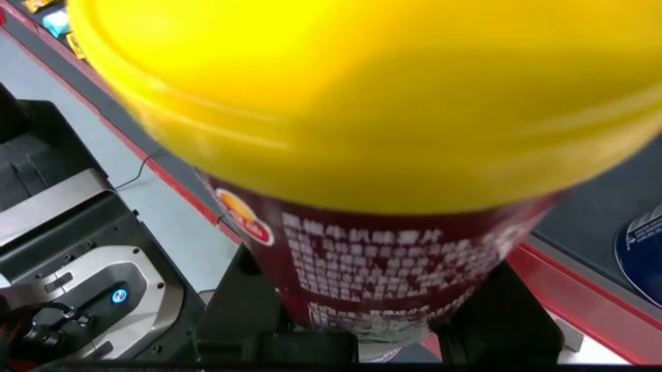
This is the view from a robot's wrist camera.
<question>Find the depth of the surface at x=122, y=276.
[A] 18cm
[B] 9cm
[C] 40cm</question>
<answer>[C] 40cm</answer>
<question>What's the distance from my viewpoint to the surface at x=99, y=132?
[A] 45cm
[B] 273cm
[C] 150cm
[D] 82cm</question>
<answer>[C] 150cm</answer>
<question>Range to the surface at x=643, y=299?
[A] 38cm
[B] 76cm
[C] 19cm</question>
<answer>[C] 19cm</answer>
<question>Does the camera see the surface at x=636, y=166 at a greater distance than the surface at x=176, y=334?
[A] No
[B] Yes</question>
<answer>[A] No</answer>
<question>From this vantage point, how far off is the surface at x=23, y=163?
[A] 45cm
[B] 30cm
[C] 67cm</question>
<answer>[A] 45cm</answer>
